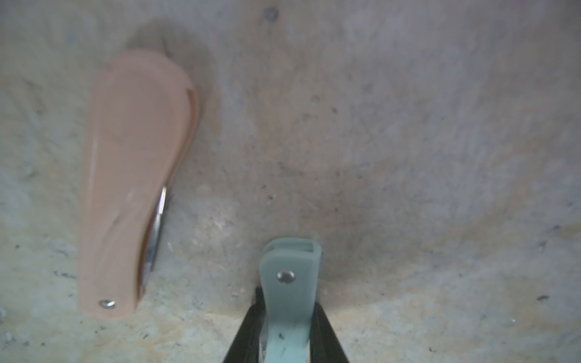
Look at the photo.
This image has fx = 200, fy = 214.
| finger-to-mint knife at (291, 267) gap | 3.1 centimeters |
